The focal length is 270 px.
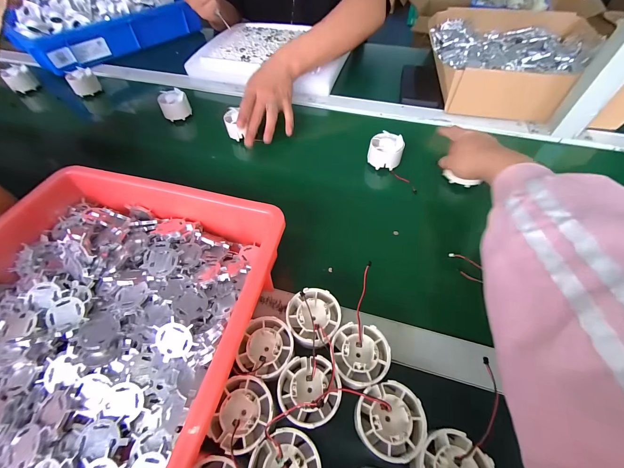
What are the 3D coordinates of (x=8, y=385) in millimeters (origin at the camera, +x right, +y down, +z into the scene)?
(-274, 136, 242)

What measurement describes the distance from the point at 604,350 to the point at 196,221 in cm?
35.3

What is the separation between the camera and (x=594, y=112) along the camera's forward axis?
1.422 feet

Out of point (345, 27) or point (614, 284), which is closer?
point (614, 284)

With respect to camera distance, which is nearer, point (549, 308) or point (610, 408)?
point (610, 408)

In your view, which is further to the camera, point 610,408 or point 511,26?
point 511,26

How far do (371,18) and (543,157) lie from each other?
1.426 ft

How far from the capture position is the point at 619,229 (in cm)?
16.1

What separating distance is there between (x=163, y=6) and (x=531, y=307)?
1.007 meters

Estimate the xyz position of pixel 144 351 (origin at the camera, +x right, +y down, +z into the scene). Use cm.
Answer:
(-15.9, 11.1, 25.5)

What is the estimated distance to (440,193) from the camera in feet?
1.512

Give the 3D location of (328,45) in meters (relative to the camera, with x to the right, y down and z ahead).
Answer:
(0.031, -0.355, 0.507)

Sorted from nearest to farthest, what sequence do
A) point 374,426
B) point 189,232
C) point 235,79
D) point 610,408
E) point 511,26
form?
point 610,408
point 374,426
point 189,232
point 235,79
point 511,26

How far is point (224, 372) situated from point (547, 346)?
0.207 m

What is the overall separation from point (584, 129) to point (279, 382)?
622 millimetres

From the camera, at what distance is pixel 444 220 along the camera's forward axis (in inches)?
17.24

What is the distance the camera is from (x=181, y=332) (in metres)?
0.245

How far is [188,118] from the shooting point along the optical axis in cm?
54.9

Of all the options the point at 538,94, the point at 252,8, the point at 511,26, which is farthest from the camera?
the point at 252,8

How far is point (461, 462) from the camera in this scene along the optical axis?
202 mm

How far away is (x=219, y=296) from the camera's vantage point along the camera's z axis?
0.285 meters

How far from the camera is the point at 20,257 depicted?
0.952 ft

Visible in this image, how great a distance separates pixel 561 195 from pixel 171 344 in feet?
1.124
